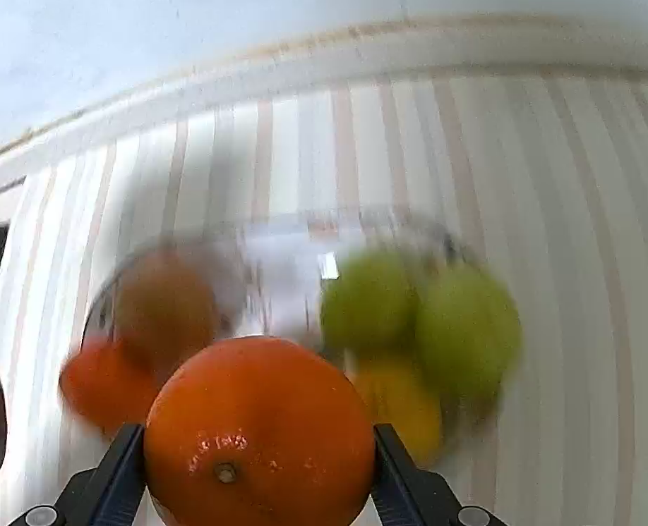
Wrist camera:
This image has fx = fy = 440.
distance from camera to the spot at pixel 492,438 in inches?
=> About 8.8 inches
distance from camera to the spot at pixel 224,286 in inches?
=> About 11.4 inches
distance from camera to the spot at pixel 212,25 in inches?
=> About 11.5 inches
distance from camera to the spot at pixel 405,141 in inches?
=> About 12.2 inches
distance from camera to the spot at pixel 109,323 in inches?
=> About 11.4 inches
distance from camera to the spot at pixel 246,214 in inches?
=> About 12.5 inches
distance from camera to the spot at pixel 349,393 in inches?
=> About 4.1 inches
